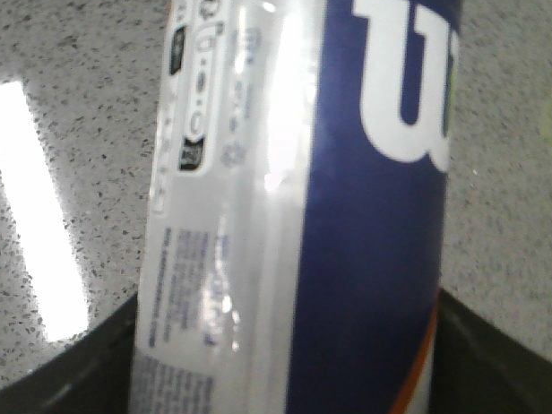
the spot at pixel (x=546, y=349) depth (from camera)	11in.
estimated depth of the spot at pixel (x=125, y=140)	9in.
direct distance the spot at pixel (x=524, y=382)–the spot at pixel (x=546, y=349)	10in.
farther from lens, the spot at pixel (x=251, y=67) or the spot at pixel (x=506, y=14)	The spot at pixel (x=506, y=14).
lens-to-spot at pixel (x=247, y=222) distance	3in.
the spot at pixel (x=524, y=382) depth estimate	3in.
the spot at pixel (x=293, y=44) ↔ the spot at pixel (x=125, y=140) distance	7in.
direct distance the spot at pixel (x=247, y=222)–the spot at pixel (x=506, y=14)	12in.
